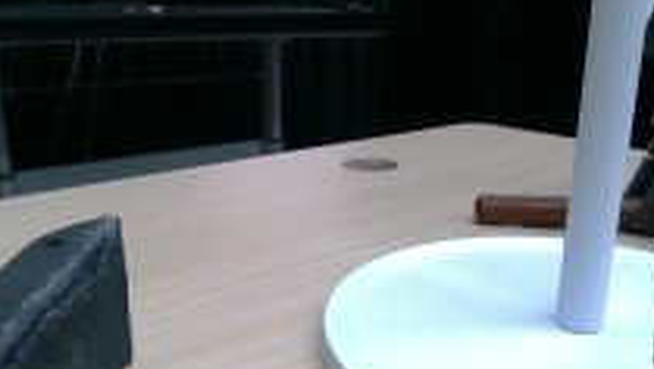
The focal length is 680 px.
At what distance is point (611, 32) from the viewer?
24.1 cm

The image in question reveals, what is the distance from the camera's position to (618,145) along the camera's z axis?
0.251 metres

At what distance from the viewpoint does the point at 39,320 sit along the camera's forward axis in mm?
73

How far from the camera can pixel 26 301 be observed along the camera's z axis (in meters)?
0.074

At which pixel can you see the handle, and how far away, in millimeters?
(524, 211), 426 millimeters

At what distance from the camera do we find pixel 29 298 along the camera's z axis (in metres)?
0.075
